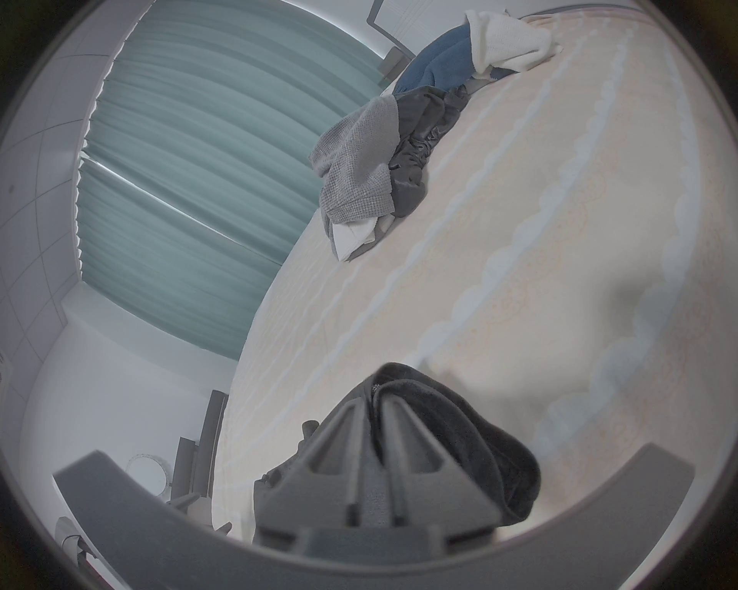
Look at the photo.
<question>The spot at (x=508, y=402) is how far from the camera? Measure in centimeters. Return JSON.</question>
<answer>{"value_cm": 7.1}</answer>
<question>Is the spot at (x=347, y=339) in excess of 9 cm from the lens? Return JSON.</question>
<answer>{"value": true}</answer>
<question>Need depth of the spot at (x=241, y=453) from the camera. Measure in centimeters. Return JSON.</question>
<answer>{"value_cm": 35.1}</answer>
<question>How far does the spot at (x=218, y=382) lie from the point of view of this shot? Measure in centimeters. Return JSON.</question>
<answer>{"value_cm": 189.9}</answer>
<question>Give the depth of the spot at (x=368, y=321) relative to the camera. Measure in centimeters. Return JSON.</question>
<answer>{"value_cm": 18.5}</answer>
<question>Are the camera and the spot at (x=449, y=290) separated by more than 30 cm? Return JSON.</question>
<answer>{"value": false}</answer>
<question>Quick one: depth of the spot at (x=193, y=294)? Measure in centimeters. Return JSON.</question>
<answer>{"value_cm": 157.9}</answer>
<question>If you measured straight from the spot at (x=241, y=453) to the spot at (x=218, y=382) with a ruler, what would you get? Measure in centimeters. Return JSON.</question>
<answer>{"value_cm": 223.0}</answer>
